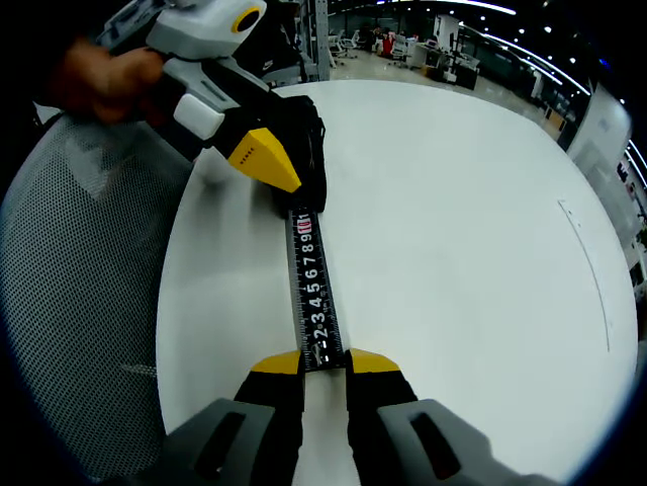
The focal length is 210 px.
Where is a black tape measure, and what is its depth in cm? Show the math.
Position in the image: (315, 316)
Edge pixels: (292, 292), (330, 284)
Size in pixels = sqrt((330 - 292)^2 + (292 - 284)^2) = 39 px
Real size: about 2.5 cm
Depth = focal length * real size / size in pixels = 210 * 2.5 / 39 = 13.5 cm
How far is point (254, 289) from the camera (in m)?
0.151
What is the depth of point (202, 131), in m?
0.099
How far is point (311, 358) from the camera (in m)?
0.112
